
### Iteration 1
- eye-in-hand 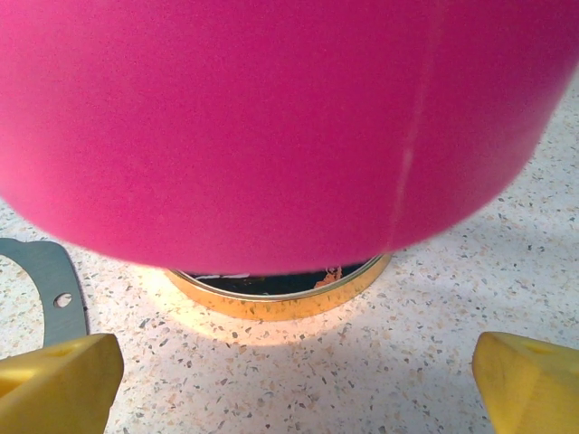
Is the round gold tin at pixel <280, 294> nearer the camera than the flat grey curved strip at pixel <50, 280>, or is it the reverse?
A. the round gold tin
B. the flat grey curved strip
A

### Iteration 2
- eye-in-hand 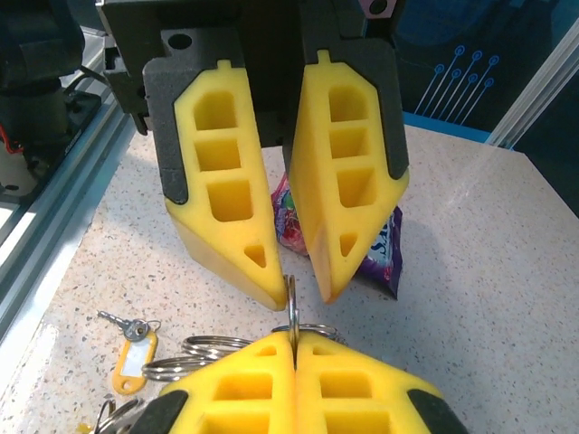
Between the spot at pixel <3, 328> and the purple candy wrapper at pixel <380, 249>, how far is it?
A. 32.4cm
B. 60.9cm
A
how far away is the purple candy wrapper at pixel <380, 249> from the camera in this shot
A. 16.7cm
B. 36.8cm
B
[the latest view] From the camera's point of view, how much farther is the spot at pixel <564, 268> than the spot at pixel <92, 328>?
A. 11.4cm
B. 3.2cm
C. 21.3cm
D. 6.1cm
C

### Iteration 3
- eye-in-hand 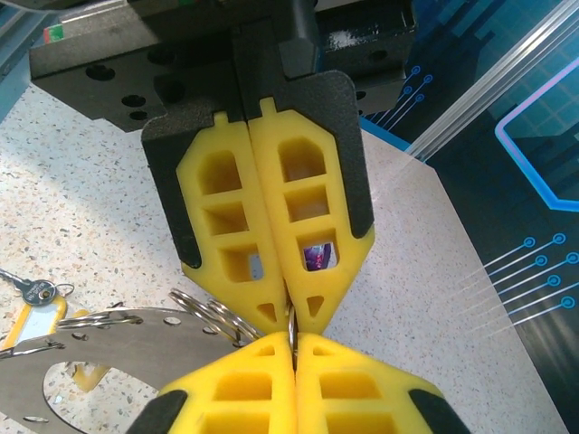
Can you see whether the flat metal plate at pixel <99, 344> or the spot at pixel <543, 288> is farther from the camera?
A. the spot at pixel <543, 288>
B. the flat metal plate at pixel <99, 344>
A
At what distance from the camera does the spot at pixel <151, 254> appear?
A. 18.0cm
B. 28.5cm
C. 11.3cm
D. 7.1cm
B
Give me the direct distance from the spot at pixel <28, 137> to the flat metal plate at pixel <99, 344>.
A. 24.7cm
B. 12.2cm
A

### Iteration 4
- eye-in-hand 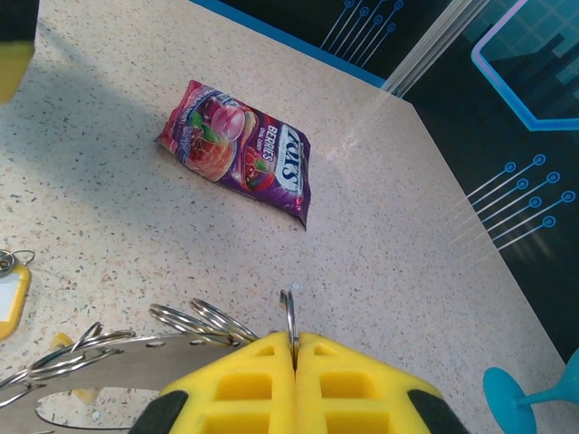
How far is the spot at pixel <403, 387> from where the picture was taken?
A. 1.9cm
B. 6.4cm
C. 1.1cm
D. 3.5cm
B

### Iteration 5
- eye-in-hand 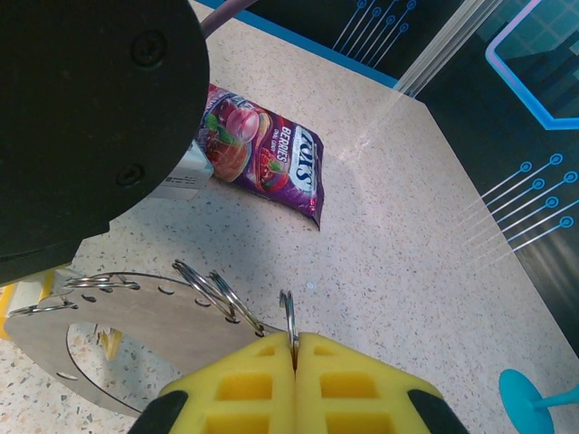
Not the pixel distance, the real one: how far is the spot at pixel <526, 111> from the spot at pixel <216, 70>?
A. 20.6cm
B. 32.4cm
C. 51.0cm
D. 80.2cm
C
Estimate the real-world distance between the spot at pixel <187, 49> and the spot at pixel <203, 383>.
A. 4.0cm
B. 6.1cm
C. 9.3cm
B
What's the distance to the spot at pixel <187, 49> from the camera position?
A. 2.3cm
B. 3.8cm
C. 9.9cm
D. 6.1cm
D
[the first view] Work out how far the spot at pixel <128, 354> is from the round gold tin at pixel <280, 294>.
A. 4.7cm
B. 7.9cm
B
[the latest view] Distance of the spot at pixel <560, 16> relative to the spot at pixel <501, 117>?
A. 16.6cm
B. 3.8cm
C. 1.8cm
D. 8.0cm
A

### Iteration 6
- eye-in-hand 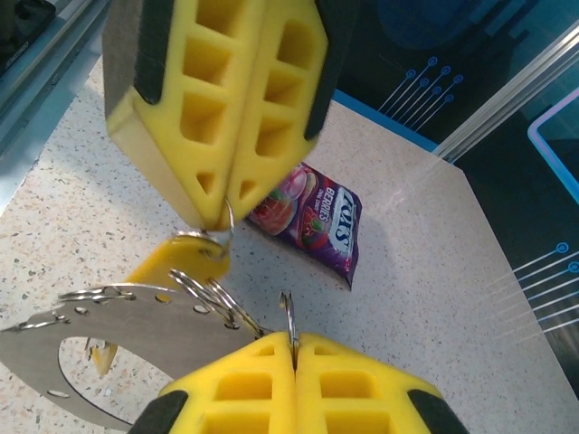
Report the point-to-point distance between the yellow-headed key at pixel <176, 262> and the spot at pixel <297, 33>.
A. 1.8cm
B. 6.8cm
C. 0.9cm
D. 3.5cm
B
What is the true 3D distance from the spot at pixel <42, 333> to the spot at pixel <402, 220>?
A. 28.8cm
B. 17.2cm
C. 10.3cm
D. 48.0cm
D
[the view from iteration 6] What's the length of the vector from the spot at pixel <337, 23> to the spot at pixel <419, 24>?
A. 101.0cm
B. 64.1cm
B
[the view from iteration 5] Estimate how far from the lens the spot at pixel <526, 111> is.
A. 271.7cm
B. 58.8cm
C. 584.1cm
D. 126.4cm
B
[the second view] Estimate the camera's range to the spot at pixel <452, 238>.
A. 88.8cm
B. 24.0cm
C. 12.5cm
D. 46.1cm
D
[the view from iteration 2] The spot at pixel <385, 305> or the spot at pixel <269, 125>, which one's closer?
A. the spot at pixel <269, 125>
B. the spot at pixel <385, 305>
A
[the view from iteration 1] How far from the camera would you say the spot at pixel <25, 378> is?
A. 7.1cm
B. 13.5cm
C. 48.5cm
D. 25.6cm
A
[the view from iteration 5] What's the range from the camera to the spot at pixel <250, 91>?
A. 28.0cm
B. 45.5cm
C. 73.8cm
B
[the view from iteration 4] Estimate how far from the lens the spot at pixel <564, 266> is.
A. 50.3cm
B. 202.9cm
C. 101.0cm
A
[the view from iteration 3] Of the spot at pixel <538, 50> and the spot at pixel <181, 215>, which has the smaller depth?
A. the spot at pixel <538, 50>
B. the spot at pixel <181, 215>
B
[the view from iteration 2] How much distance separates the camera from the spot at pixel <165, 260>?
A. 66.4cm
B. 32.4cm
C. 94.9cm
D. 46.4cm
B
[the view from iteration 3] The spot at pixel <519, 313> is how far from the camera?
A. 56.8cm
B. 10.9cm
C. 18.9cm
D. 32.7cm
A
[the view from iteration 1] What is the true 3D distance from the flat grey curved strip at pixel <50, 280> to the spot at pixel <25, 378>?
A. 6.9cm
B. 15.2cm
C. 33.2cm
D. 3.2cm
B
